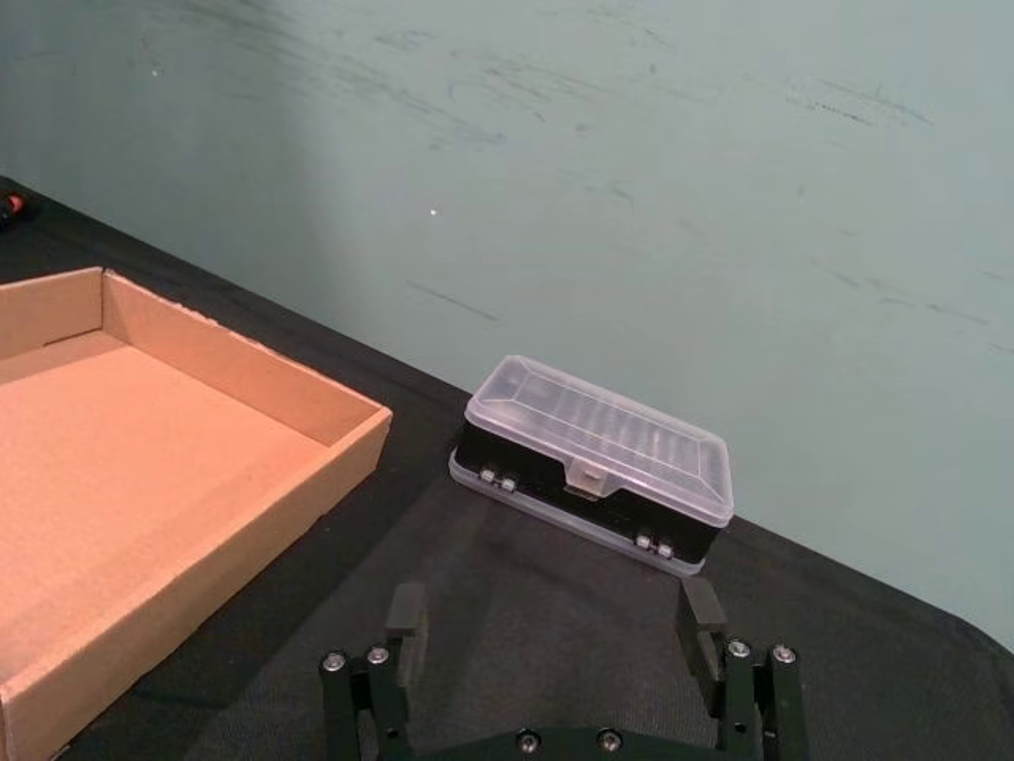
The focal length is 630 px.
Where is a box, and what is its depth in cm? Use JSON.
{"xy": [621, 474], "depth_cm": 33.6}
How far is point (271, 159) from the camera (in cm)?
75.5
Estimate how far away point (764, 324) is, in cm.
62.6
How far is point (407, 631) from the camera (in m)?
0.14
